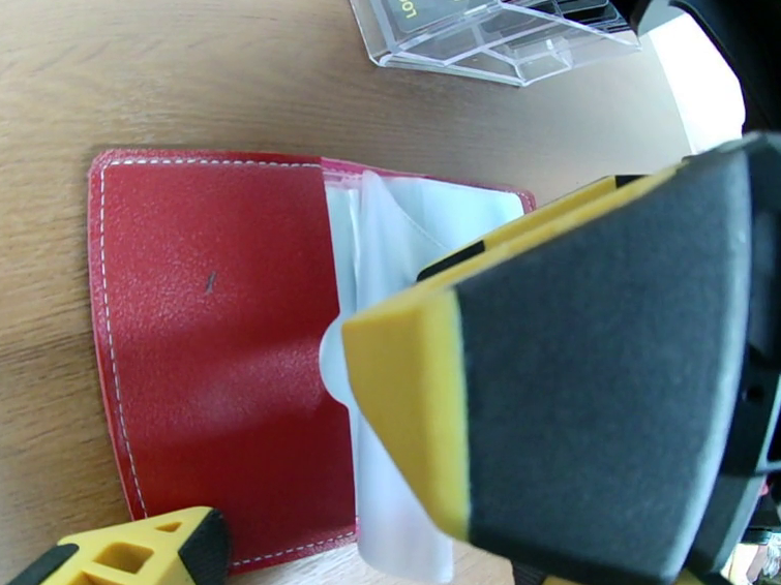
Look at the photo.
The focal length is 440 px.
Input: State the position of the teal credit card relative to the fingertips of the gripper as x, y, z values in cm, with the camera axes being x right, y down, z forward.
Output: (1.0, -14.8, 2.5)
Input: Tell me where the wallet is, measured from the fingertips: x, y, z in cm, camera axes x right, y down, z forward.
Output: (-3.9, -5.4, 0.3)
